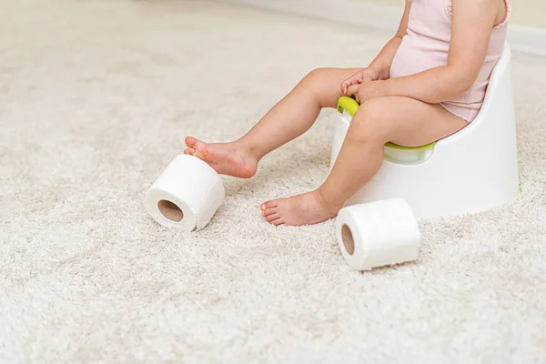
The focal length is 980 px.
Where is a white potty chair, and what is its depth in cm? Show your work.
Pixel: (450, 158)
Edge pixels: (347, 202), (514, 136)
Apparent size = √((514 - 347)² + (202 - 136)²) = 180 px
Real size ≈ 26.8 cm
Distance = focal length × real size / apparent size = 980 × 26.8 / 180 = 145.9 cm
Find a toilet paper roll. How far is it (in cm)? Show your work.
Pixel: (378, 234)
Edge pixels: (337, 237), (419, 231)
Apparent size = √((419 - 337)² + (237 - 231)²) = 82 px
Real size ≈ 11.3 cm
Distance = focal length × real size / apparent size = 980 × 11.3 / 82 = 135.0 cm
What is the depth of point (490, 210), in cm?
149.9
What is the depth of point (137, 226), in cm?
150.8
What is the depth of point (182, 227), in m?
1.481
